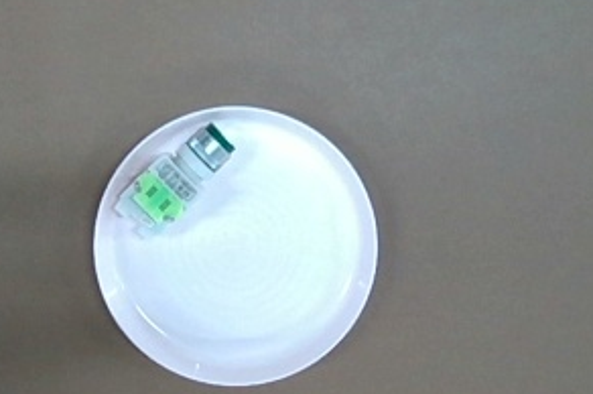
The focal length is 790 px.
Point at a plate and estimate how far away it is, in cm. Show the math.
Pixel: (246, 291)
Edges: (94, 245), (376, 245)
Size in pixels = 376 − 94 = 282 px
Physical size ≈ 18.5 cm
Distance = focal length × physical size ÷ size in pixels = 790 × 18.5 ÷ 282 = 51.8 cm
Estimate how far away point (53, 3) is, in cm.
50.1
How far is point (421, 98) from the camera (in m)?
0.505
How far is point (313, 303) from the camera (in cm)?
52.9
